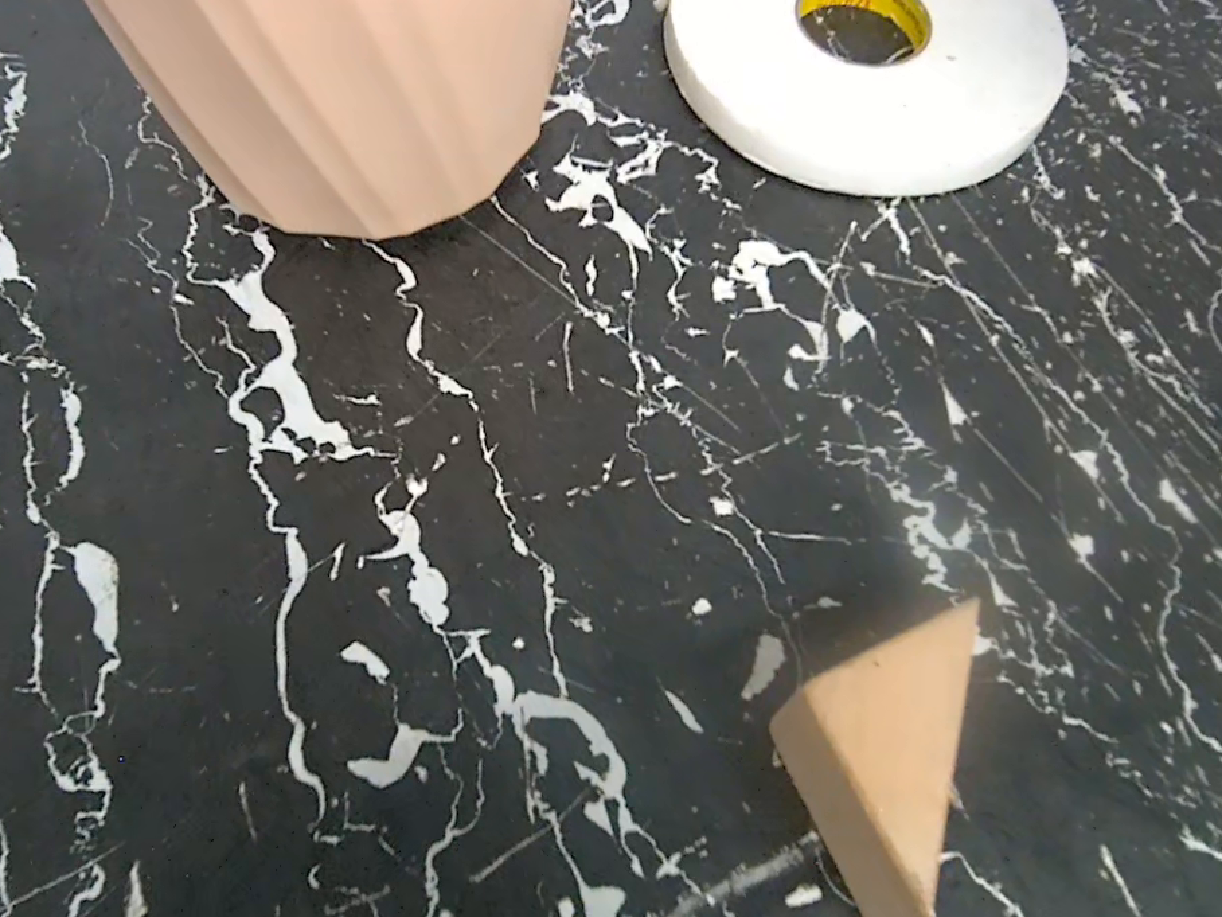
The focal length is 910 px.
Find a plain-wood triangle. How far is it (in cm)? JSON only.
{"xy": [871, 722], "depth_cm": 16.0}
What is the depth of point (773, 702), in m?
0.192
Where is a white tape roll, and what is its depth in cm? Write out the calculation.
Position in the image: (908, 128)
Opposite edges: (666, 44), (1066, 44)
Size in pixels = 1066 − 666 = 400 px
Actual size ≈ 12.0 cm
Depth = focal length × actual size ÷ size in pixels = 910 × 12.0 ÷ 400 = 27.3 cm
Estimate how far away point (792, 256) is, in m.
0.247
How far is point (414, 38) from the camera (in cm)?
18.6
